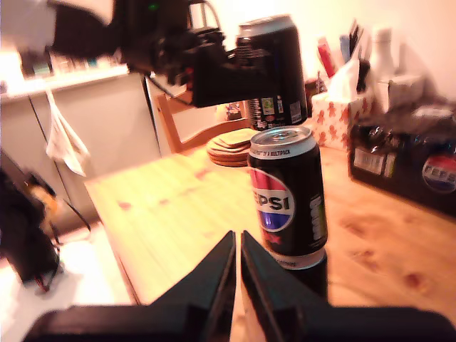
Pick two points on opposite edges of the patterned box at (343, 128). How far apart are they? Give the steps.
Real size ≈ 12.0 cm
Endpoints: (342, 100), (345, 150)
Size in the image = √((345 - 342)² + (150 - 100)²) = 50 px
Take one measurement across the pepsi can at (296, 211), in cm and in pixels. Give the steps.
Real size ≈ 6.0 cm
Endpoints: (258, 216), (324, 209)
Size in the image = √((324 - 258)² + (216 - 209)²) = 66 px
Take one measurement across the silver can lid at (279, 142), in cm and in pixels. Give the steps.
Real size ≈ 5.2 cm
Endpoints: (250, 147), (312, 138)
Size in the image = √((312 - 250)² + (147 - 138)²) = 63 px
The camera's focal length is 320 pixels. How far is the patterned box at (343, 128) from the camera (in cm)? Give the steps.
Distance from the camera = focal length × real size / size in the image = 320 × 12.0 / 50 = 76.8 cm
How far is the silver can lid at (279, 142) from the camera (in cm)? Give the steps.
Distance from the camera = focal length × real size / size in the image = 320 × 5.2 / 63 = 26.4 cm
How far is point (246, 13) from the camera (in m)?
1.191
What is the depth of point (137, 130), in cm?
202.7
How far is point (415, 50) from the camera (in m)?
0.727
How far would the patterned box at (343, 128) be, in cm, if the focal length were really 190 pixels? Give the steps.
Distance from the camera = focal length × real size / size in the image = 190 × 12.0 / 50 = 45.6 cm
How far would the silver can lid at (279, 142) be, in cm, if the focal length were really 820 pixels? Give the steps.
Distance from the camera = focal length × real size / size in the image = 820 × 5.2 / 63 = 67.7 cm
